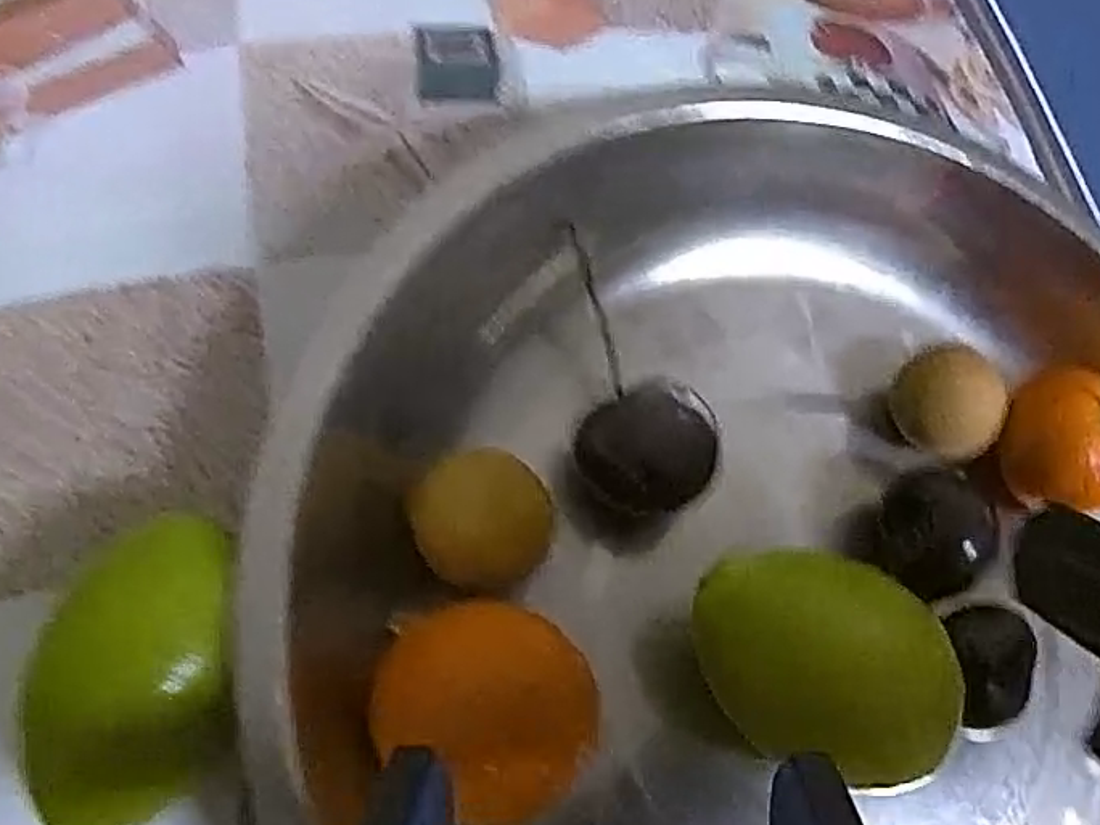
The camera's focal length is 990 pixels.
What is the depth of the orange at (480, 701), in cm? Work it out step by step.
Actual size ≈ 3.6 cm
Edges: (398, 632), (573, 780)
Apparent size = √((573 - 398)² + (780 - 632)²) = 229 px
Distance = focal length · actual size / apparent size = 990 · 3.6 / 229 = 15.6 cm
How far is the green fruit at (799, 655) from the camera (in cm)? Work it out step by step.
Actual size ≈ 5.0 cm
Edges: (691, 621), (960, 706)
Apparent size = √((960 - 691)² + (706 - 621)²) = 282 px
Distance = focal length · actual size / apparent size = 990 · 5.0 / 282 = 17.6 cm
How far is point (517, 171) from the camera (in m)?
0.175
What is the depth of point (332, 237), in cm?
19.7
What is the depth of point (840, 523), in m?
0.208
